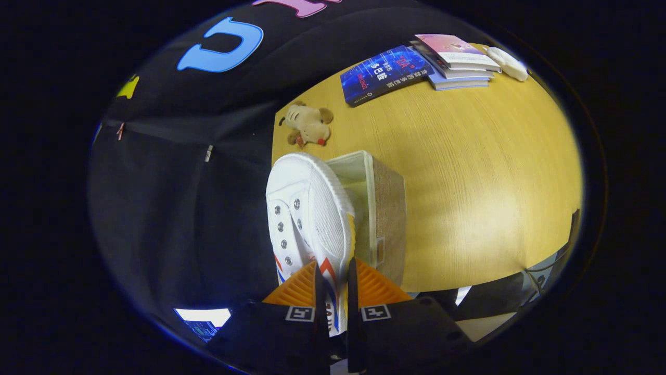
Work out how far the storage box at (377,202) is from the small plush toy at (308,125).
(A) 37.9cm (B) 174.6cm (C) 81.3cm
(A) 37.9cm
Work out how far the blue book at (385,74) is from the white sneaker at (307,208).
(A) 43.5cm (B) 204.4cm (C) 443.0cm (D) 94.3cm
(A) 43.5cm
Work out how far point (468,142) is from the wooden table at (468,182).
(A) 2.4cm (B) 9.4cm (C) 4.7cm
(B) 9.4cm
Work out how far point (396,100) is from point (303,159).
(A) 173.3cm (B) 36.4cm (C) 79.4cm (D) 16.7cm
(B) 36.4cm
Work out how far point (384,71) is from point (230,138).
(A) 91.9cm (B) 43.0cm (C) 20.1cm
(A) 91.9cm
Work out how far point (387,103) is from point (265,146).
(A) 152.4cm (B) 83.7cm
(B) 83.7cm
